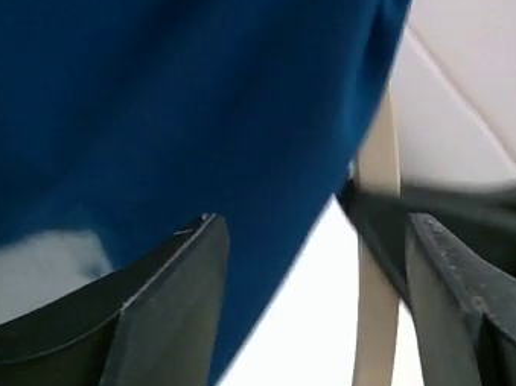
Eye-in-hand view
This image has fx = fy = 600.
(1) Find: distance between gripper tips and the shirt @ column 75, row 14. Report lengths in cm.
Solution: 9.5cm
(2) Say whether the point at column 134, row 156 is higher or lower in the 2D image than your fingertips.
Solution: higher
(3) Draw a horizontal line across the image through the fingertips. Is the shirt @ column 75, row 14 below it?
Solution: no
